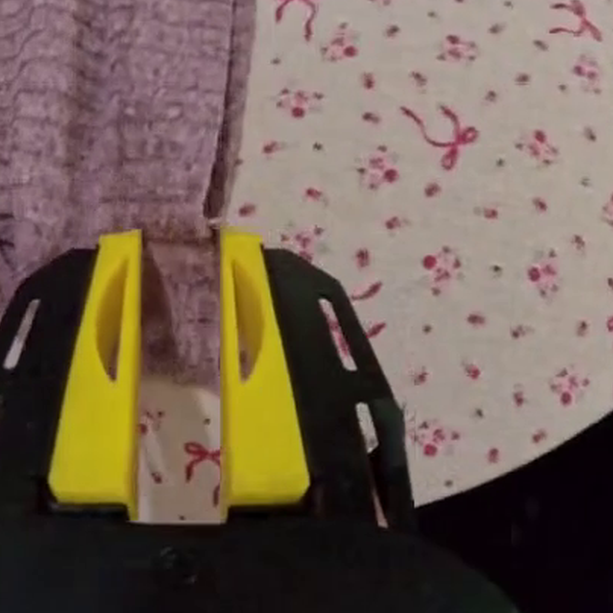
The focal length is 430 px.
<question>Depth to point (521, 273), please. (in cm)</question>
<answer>18.0</answer>
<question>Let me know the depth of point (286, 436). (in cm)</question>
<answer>7.4</answer>
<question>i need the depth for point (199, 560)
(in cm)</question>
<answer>5.0</answer>
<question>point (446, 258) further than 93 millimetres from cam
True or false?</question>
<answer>true</answer>
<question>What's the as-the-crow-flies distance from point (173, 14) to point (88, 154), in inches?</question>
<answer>3.1</answer>
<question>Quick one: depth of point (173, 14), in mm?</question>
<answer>159</answer>
